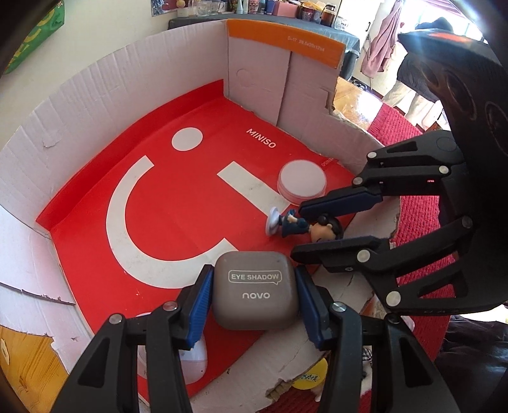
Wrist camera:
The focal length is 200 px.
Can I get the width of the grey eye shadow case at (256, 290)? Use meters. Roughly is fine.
0.05 meters.
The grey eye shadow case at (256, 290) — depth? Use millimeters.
100 millimeters.
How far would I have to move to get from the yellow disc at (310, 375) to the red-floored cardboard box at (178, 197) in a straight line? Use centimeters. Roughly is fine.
16 centimeters.
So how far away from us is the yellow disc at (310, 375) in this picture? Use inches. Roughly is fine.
4 inches.
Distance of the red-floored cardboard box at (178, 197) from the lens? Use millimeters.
149 millimeters.
